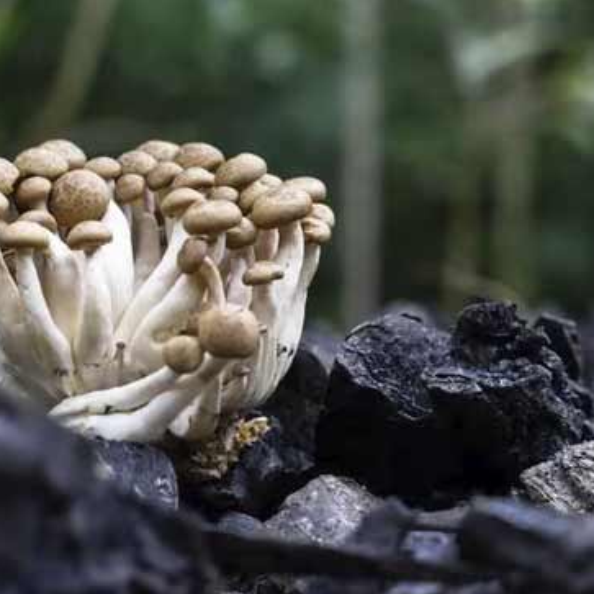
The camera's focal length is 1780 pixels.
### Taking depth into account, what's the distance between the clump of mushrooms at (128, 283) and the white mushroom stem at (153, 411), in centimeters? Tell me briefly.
They're about 4.8 centimetres apart.

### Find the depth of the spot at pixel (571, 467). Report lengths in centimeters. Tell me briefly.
It's 46.8 centimetres away.

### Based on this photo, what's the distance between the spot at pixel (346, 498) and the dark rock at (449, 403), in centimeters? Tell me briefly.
Roughly 4.0 centimetres in a straight line.

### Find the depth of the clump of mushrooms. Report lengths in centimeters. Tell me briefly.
Close to 49.3 centimetres.

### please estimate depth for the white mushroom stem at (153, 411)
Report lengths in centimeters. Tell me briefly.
46.0 centimetres, roughly.

